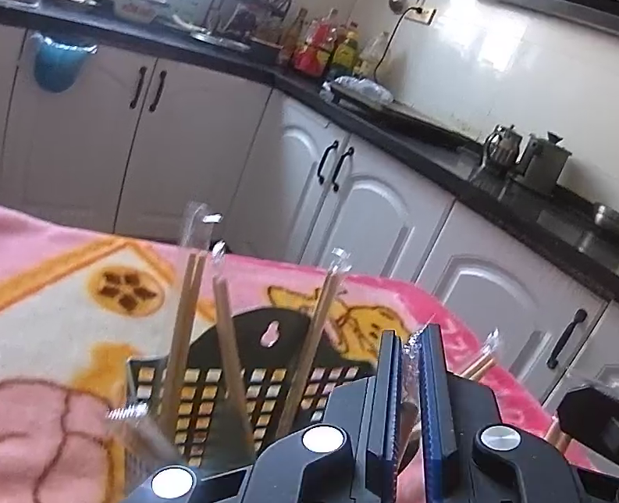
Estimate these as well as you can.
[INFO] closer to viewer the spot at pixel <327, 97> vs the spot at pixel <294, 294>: The spot at pixel <294, 294>
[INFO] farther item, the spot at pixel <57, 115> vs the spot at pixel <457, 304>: The spot at pixel <57, 115>
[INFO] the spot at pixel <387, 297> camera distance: 73.7 cm
